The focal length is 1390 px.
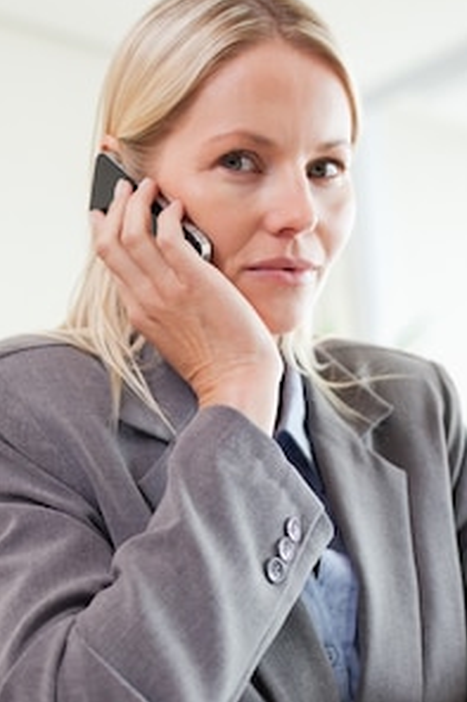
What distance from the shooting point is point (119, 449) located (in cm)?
110

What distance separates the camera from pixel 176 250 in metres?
1.17

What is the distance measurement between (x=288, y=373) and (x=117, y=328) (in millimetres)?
160

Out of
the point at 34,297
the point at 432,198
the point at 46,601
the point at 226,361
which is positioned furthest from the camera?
the point at 432,198

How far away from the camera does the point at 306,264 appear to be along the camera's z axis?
1.25m

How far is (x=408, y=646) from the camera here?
113cm

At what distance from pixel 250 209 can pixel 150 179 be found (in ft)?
0.36

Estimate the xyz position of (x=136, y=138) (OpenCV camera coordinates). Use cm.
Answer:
(-9, -19, 131)

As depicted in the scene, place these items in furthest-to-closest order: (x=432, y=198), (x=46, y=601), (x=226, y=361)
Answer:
(x=432, y=198)
(x=226, y=361)
(x=46, y=601)

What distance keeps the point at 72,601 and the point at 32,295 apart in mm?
3976

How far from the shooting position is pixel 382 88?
5147mm

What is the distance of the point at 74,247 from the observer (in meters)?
5.03

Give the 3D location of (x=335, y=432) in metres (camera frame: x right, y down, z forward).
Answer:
(0.09, 0.07, 1.25)

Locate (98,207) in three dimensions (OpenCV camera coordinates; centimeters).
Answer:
(-12, -13, 129)

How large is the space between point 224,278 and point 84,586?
0.33 m

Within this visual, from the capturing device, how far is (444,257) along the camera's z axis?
590 centimetres

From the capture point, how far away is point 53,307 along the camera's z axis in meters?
4.94

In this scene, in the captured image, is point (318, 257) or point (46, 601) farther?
point (318, 257)

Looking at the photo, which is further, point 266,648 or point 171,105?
point 171,105

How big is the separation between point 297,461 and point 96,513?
0.23 metres

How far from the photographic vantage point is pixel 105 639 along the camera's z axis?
845 mm

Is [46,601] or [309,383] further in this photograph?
[309,383]

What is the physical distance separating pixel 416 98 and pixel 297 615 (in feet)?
14.9
